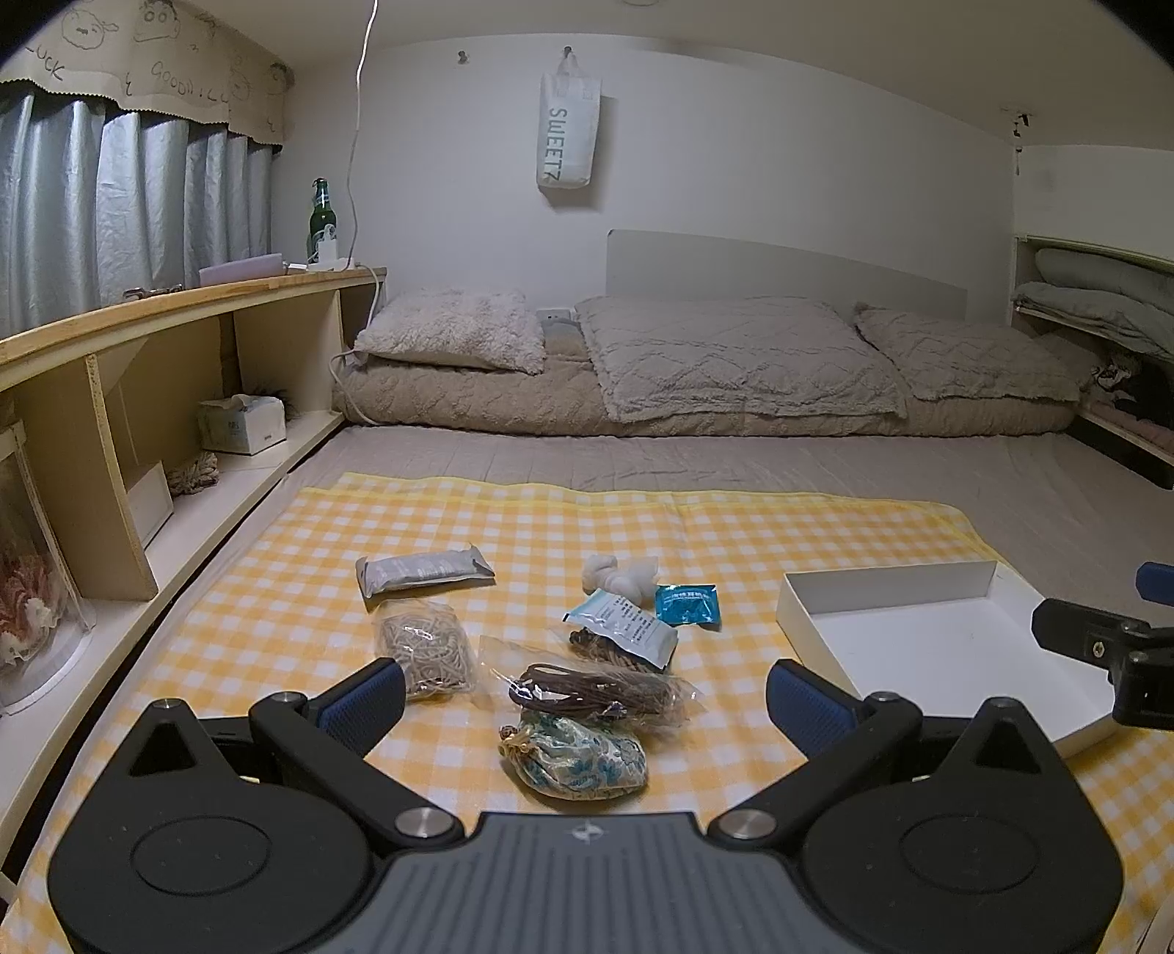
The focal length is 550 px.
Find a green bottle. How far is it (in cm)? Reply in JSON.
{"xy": [323, 227], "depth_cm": 107.3}
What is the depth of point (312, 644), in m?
0.438
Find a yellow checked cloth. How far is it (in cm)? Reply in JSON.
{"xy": [283, 621], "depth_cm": 46.0}
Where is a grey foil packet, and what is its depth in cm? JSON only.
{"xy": [389, 574], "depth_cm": 52.6}
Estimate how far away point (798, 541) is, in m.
0.681
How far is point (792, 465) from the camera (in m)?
0.927
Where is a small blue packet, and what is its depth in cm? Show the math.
Position in the image: (679, 604)
Edges: (655, 605), (718, 605)
Apparent size = 718 - 655 = 63 px
True size ≈ 6.4 cm
Depth = focal length * true size / apparent size = 550 * 6.4 / 63 = 55.9 cm
